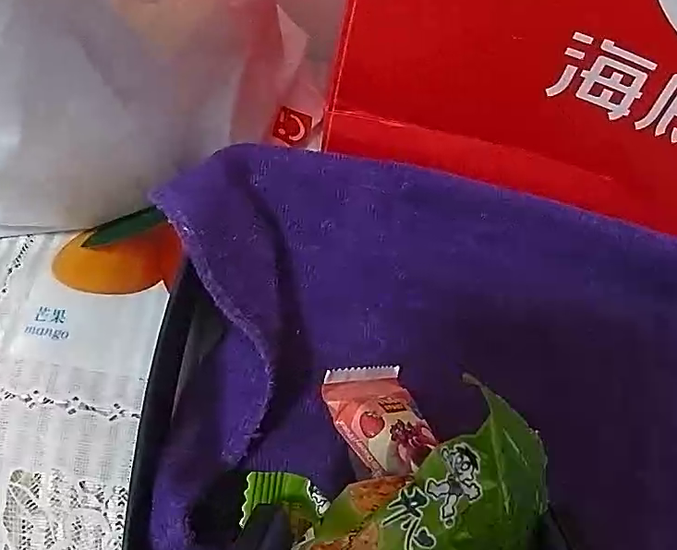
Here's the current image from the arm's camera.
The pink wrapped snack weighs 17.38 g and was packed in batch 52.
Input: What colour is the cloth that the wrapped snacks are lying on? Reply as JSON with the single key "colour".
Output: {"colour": "purple"}
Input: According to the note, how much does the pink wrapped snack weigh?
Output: It weighs 17.38 g.
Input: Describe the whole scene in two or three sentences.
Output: A few small wrapped snacks, in green and pink packaging, sit on a fuzzy cloth at the bottom of the view. Behind them are a box with large white Chinese characters and a pale plastic bag. On the left, a white lacy surface and a printed picture of an orange fruit can be seen.
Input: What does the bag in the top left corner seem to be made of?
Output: It seems to be made of thin, translucent plastic.
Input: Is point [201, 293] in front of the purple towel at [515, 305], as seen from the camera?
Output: yes
